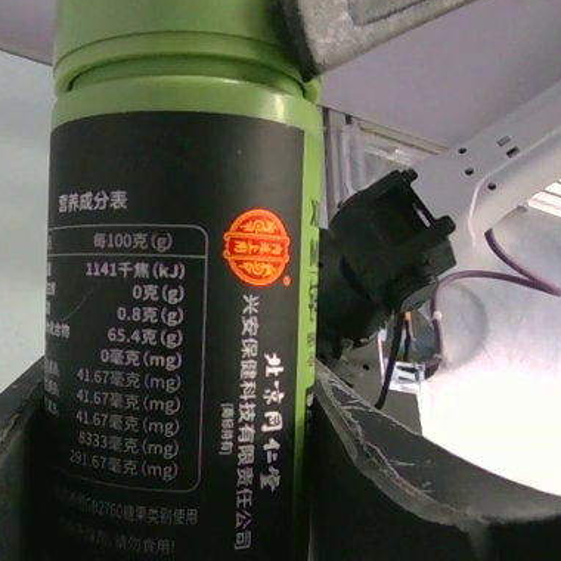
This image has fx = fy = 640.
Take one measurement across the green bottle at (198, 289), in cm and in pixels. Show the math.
True size ≈ 4.6 cm
Endpoints: (48, 284), (315, 294)
Size in the image = √((315 − 48)² + (294 − 284)²) = 267 px
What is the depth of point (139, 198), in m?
0.10
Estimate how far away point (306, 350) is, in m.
0.11
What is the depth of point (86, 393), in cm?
10.3
